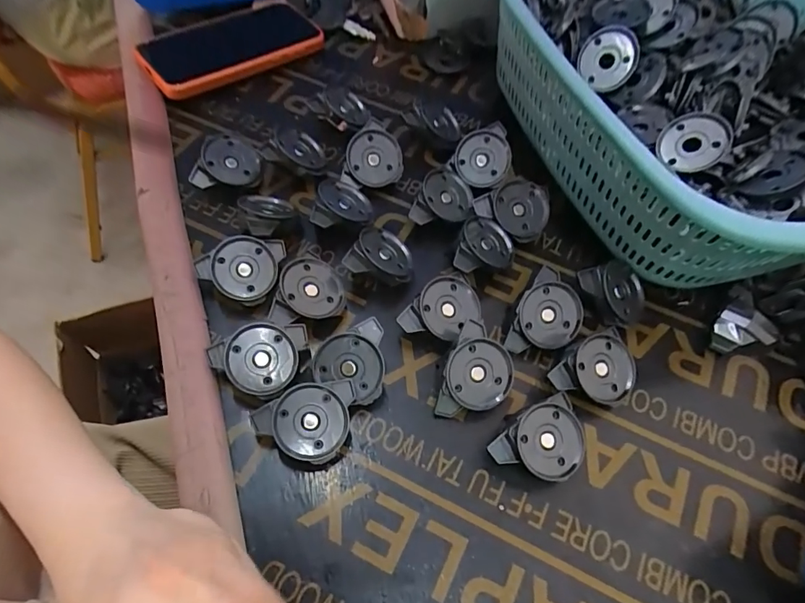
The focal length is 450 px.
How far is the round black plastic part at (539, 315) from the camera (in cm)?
29.6
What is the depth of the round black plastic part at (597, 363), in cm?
28.2
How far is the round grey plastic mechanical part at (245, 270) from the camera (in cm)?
30.9
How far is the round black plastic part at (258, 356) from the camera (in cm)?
27.8
